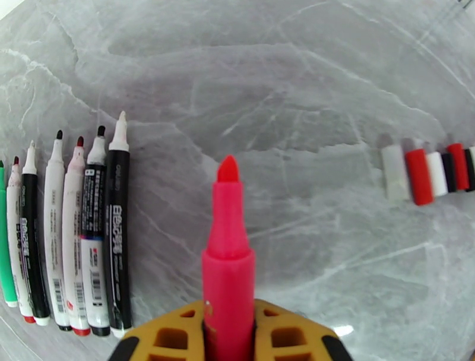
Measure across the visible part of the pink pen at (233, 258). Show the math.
Actual size ≈ 1.4 cm
Endpoints: (202, 258), (255, 258)
Size in the image = 255 - 202 = 53 px
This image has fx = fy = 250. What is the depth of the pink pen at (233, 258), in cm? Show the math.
Depth = focal length * actual size / size in the image = 250 * 1.4 / 53 = 6.6 cm
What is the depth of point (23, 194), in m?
0.13
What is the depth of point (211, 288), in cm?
6.1
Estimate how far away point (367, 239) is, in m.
0.14
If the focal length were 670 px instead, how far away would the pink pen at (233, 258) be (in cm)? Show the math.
Depth = focal length * actual size / size in the image = 670 * 1.4 / 53 = 17.7 cm
